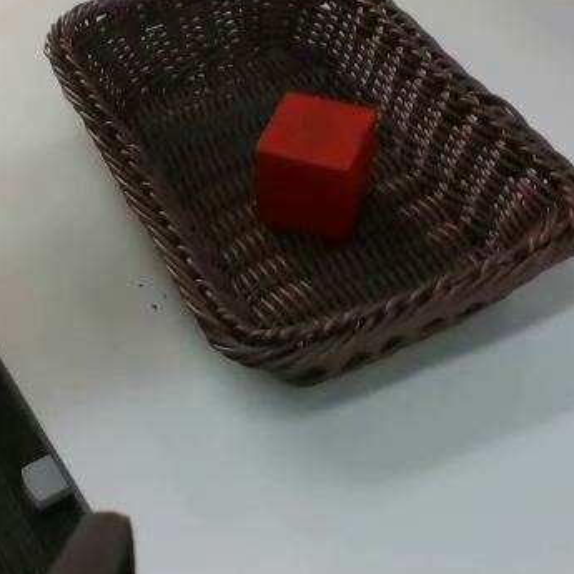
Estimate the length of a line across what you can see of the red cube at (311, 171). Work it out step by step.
Physical span ≈ 6.7 cm
Edges: (300, 229), (326, 100)
Apparent span = sqrt((326 - 300)^2 + (229 - 100)^2) = 132 px
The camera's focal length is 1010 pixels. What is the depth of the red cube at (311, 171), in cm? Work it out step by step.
Depth = focal length * physical span / apparent span = 1010 * 6.7 / 132 = 51.3 cm
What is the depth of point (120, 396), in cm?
48.2
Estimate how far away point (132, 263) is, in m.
0.541
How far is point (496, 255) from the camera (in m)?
0.444
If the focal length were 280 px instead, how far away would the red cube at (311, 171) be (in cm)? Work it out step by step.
Depth = focal length * physical span / apparent span = 280 * 6.7 / 132 = 14.2 cm
